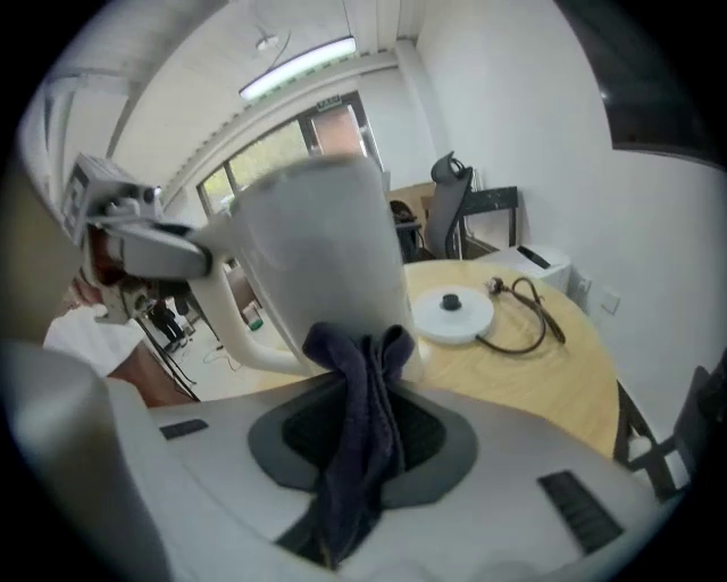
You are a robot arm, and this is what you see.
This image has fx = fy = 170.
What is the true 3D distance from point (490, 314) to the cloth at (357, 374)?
24.3 centimetres.

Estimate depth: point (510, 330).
20.7 centimetres.

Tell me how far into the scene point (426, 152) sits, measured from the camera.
173.3 centimetres.

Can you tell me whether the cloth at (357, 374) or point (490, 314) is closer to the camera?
The cloth at (357, 374).

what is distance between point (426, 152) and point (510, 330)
238.8 centimetres.

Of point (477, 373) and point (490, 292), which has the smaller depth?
Point (477, 373).

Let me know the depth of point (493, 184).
104.4 centimetres.

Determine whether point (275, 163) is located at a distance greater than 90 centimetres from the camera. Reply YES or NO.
YES.

